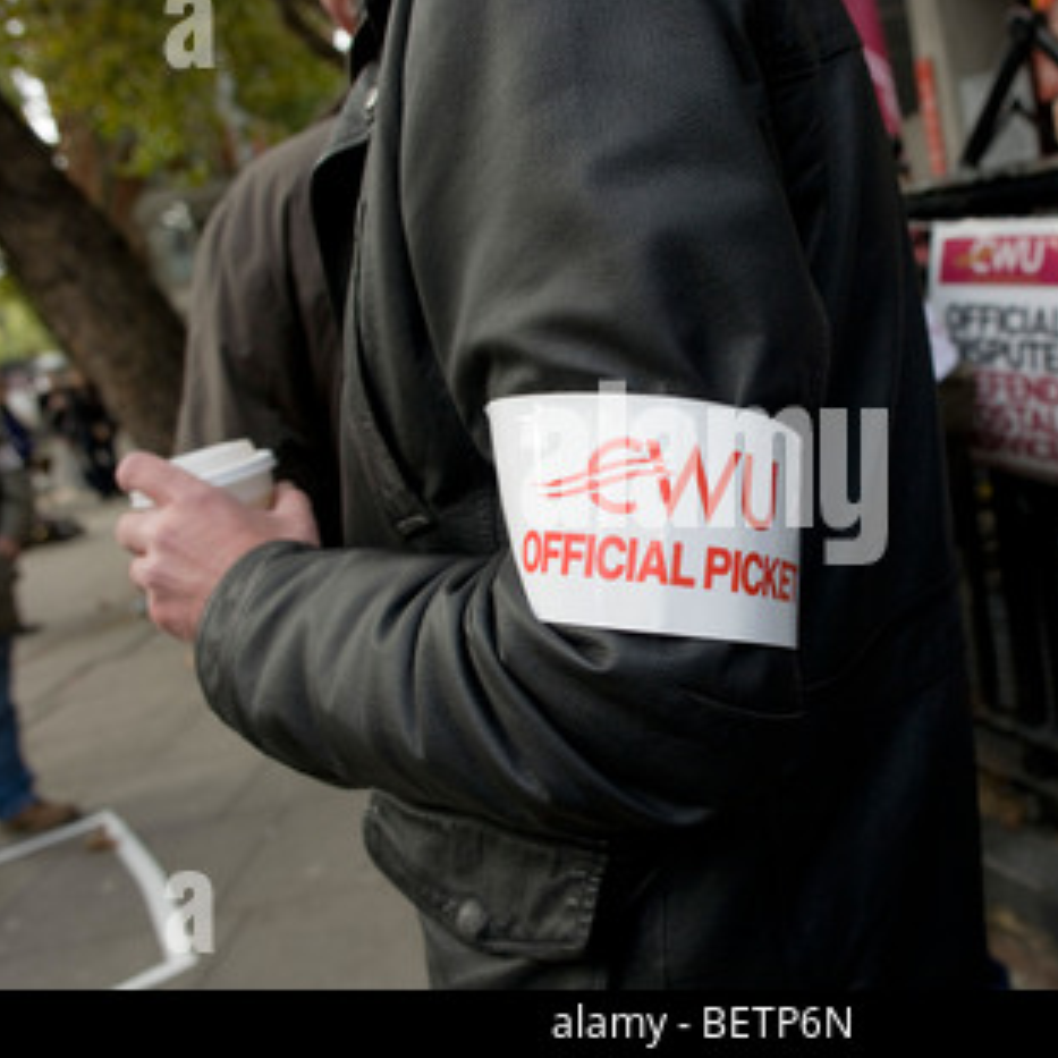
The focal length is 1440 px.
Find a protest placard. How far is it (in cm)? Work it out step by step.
Pixel: (1025, 341)
Edge pixels: (995, 219), (1056, 481)
Apparent span = sqrt((1056 - 995)**2 + (481 - 219)**2) = 269 px
Actual span ~ 52.3 cm
Distance from the camera = focal length * actual span / apparent span = 1440 * 52.3 / 269 = 280.0 cm
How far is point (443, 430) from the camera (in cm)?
153.5
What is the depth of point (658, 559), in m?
1.378
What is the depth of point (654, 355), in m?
1.353
